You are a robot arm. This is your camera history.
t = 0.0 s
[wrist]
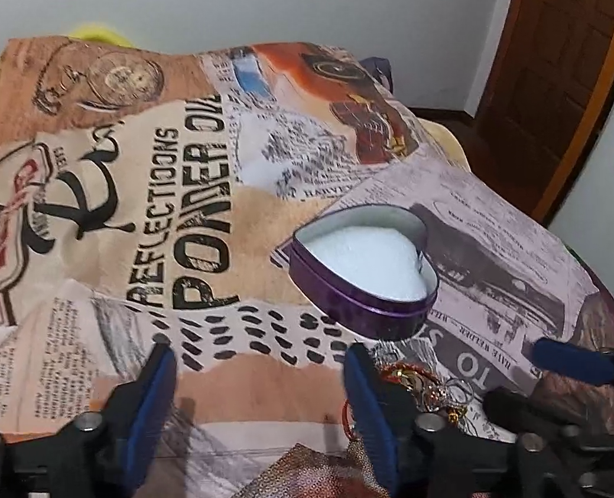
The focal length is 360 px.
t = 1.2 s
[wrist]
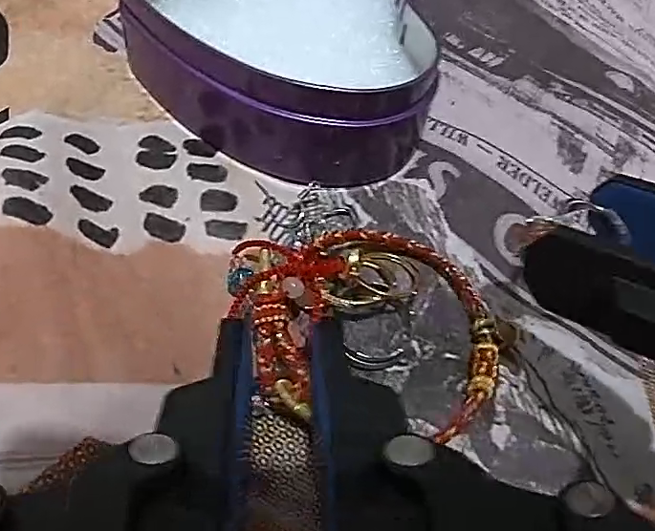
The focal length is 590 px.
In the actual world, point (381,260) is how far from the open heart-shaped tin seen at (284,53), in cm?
6
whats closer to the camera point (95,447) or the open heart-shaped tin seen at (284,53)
point (95,447)
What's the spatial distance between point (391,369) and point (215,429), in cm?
6
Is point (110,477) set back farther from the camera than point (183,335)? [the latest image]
No.
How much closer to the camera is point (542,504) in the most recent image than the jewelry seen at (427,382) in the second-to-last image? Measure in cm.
12
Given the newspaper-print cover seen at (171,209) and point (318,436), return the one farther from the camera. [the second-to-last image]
newspaper-print cover seen at (171,209)
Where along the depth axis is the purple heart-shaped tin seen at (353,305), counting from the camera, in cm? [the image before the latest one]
21
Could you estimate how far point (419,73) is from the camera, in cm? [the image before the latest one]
176
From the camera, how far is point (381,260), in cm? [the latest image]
15
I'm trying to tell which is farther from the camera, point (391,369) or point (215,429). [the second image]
point (391,369)
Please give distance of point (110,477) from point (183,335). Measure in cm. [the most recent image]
6
